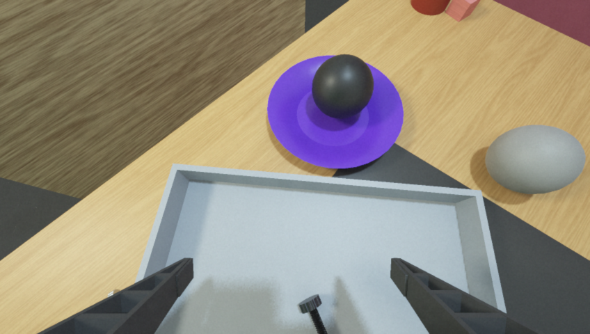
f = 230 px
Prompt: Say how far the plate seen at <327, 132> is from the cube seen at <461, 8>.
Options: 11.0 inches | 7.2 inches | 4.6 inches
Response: 11.0 inches

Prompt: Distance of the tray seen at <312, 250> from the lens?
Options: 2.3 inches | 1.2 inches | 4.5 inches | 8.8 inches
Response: 8.8 inches

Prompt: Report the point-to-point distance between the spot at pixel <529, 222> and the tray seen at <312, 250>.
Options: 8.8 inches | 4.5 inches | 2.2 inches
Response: 8.8 inches

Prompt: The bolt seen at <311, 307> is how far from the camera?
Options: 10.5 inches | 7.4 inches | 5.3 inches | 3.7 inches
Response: 7.4 inches

